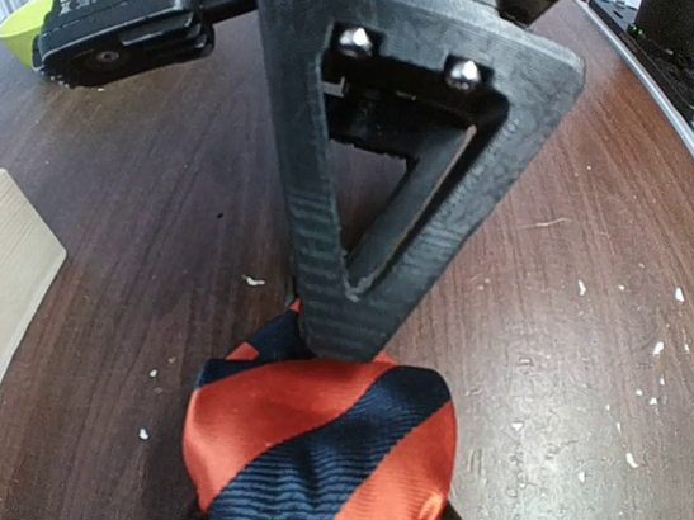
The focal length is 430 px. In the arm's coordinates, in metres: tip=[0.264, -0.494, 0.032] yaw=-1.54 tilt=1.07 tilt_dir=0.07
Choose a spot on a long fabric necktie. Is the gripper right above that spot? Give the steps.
Long fabric necktie: pixel (322, 453)
Spot straight below the gripper: (320, 477)
Offset right in the image ~ 0.003 m
Offset up in the image ~ 0.001 m
Image right, in the arm's axes = (cos(yaw), sin(yaw)) = (cos(-1.54), sin(-1.54)) = (0.031, -1.000)
Image up, in the arm's axes = (-sin(yaw), cos(yaw)) = (1.000, 0.031)
Move = offset right * image right + offset up * image up = 0.003 * (0.031, -1.000) + 0.001 * (1.000, 0.031) = (0.001, -0.003) m
New position = tip + move = (0.264, -0.494) + (0.001, -0.003) = (0.265, -0.497) m
Length of the move = sqrt(0.001**2 + (-0.003)**2) = 0.003 m
Lined up (within 0.02 m)? 0.003 < 0.02, so yes
